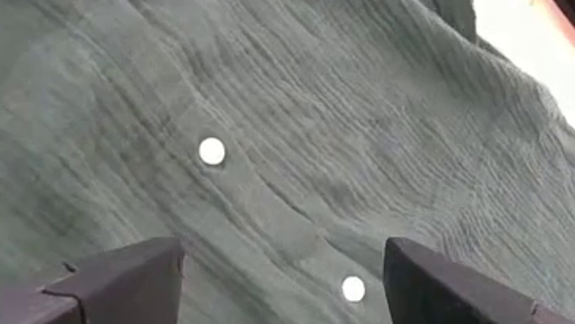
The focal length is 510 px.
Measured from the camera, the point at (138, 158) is 21 centimeters away.
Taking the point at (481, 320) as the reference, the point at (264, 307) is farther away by 16 centimeters.
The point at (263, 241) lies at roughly 24 centimeters from the camera.
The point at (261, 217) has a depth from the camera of 24 centimeters.
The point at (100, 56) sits 22 centimeters from the camera.
